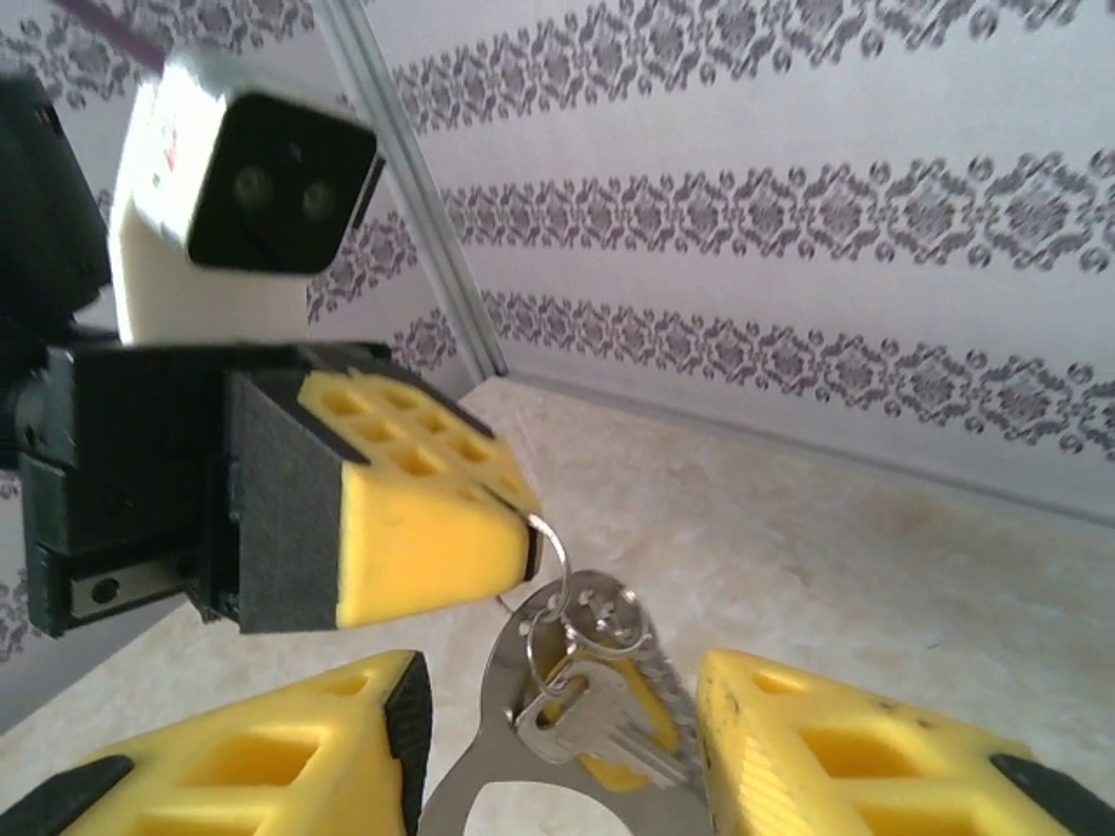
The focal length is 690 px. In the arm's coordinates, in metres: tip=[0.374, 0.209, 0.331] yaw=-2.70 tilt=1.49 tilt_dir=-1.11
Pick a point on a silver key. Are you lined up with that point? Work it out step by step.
Silver key: pixel (601, 728)
Spot straight below the gripper: below the image
Error right in the image ≈ -0.005 m
Error up in the image ≈ 0.024 m
Image right, in the arm's axes = (cos(yaw), sin(yaw)) = (cos(-2.70), sin(-2.70)) = (-0.904, -0.427)
Image up, in the arm's axes = (-sin(yaw), cos(yaw)) = (0.427, -0.904)
Move = error right × image right + error up × image up = -0.005 × (-0.904, -0.427) + 0.024 × (0.427, -0.904) = (0.015, -0.020) m
Target = tip + move = (0.374, 0.209) + (0.015, -0.020) = (0.389, 0.189) m
Length of the move = √(0.015² + (-0.020)²) = 0.025 m
Lined up (within 0.02 m)? 0.025 ≥ 0.02, so no
